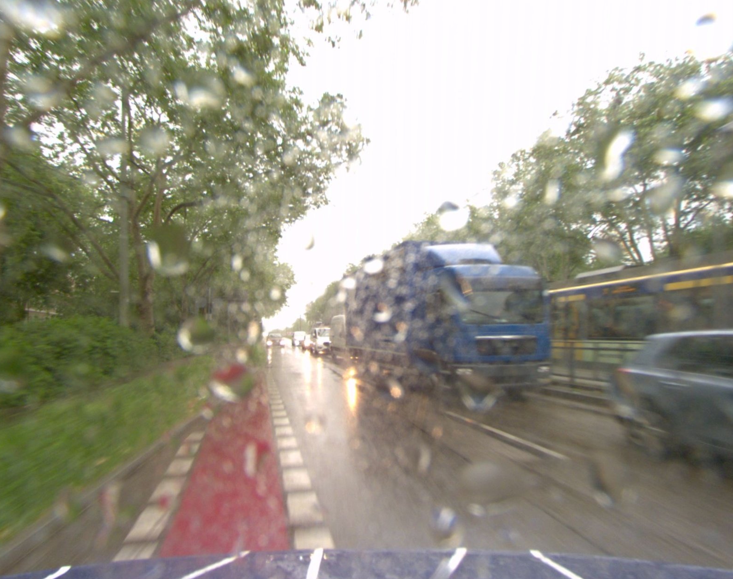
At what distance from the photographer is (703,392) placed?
462cm

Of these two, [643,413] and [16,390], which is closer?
[643,413]

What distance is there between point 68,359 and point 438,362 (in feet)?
29.7

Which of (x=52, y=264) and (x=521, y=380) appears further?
(x=52, y=264)

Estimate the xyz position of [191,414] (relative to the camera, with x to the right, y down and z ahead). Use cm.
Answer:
(-358, 254, 803)

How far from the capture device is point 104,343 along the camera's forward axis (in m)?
12.2

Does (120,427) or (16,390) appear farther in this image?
(16,390)

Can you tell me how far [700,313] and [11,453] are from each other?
526 inches

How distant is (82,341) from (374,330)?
869 cm

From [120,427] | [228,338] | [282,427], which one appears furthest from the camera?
[228,338]

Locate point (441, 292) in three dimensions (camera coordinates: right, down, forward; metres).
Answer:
(1.56, 0.10, 9.53)

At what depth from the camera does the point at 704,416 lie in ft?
14.8

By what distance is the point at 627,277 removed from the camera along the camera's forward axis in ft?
42.8

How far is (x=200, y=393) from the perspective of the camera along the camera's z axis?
1014 centimetres

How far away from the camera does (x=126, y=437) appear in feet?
17.3

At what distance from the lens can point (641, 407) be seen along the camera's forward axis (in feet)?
17.1

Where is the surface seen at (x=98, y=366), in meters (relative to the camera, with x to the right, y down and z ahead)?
(-8.25, 2.34, 11.91)

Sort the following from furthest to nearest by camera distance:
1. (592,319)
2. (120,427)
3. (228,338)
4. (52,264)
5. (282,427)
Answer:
(228,338)
(52,264)
(592,319)
(282,427)
(120,427)

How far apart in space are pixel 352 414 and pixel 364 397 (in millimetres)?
2302

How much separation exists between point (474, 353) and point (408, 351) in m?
2.38

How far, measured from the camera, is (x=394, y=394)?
438 inches

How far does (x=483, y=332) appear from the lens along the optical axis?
29.0 ft

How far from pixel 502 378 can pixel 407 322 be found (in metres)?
2.93
